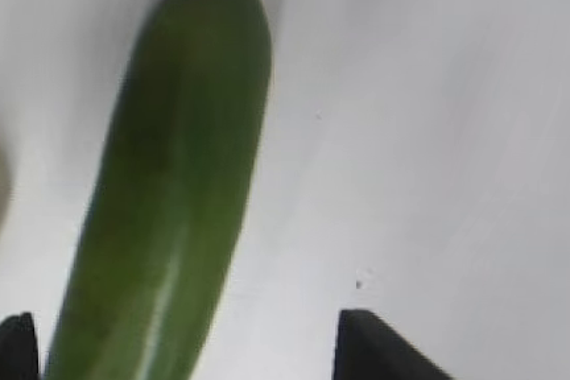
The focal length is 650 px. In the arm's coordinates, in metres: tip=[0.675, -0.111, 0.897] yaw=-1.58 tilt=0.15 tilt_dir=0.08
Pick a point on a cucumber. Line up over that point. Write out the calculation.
Cucumber: pixel (166, 210)
Spot straight below the gripper: (184, 258)
Gap right in the image ≈ -0.004 m
Gap up in the image ≈ 0.013 m
Image right, in the arm's axes = (cos(yaw), sin(yaw)) = (cos(-1.58), sin(-1.58)) = (-0.009, -1.000)
Image up, in the arm's axes = (-sin(yaw), cos(yaw)) = (1.000, -0.009)
Move = gap right × image right + gap up × image up = -0.004 × (-0.009, -1.000) + 0.013 × (1.000, -0.009) = (0.013, 0.004) m
Target = tip + move = (0.675, -0.111) + (0.013, 0.004) = (0.688, -0.107) m
Length of the move = √(0.013² + 0.004²) = 0.014 m
Already lined up (within 0.02 m)? 0.014 < 0.02, so yes
